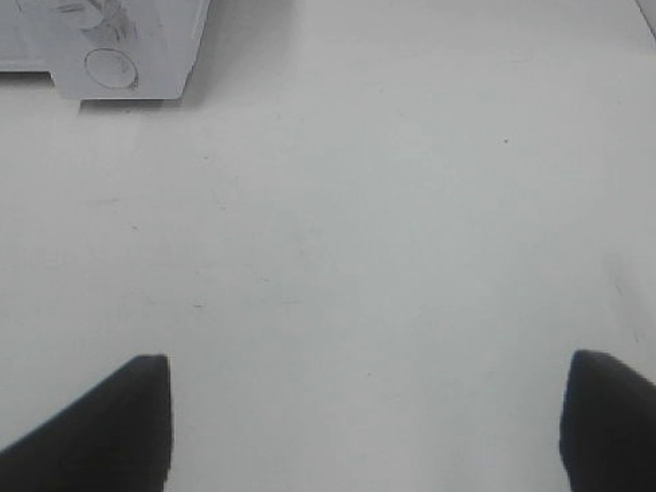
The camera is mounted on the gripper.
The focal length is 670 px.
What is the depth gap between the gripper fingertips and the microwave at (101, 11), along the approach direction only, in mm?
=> 360
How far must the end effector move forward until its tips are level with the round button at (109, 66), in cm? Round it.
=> 40
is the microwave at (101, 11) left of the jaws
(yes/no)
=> Yes.
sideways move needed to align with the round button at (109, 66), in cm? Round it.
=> left 18
